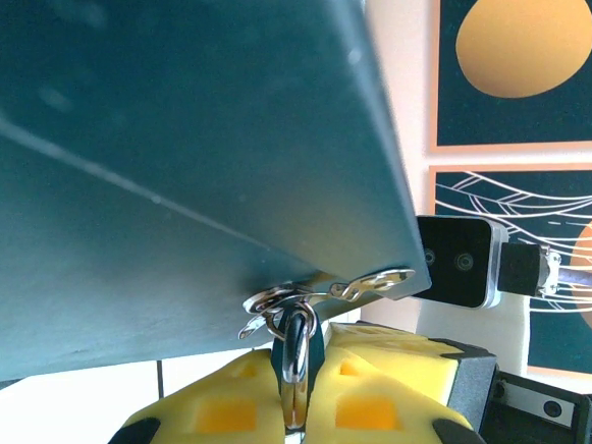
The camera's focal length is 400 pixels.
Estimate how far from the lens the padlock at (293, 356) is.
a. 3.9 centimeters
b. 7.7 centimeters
b
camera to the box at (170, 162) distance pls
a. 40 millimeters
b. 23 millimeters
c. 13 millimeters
a
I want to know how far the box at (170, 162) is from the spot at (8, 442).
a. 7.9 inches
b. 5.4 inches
b
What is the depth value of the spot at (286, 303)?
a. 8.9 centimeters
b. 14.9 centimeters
a
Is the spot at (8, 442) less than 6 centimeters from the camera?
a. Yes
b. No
b
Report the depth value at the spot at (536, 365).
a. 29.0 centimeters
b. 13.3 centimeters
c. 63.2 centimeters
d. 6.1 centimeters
c
